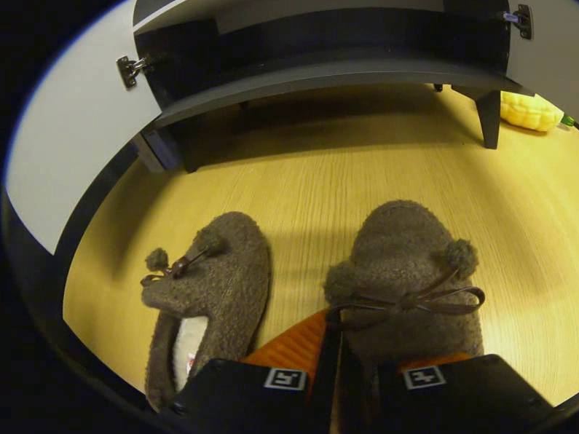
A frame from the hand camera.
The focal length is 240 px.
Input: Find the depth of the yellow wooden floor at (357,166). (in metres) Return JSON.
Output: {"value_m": 0.261}
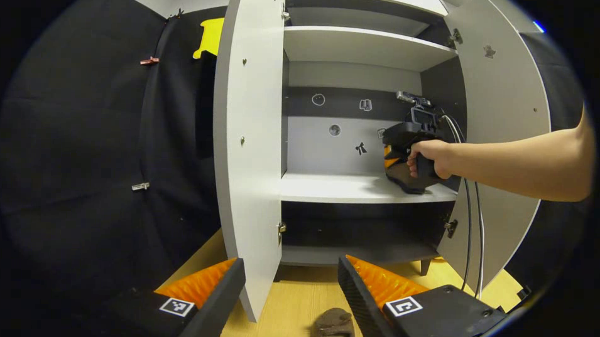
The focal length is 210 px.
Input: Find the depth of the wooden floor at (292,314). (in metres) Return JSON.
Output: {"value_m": 0.377}
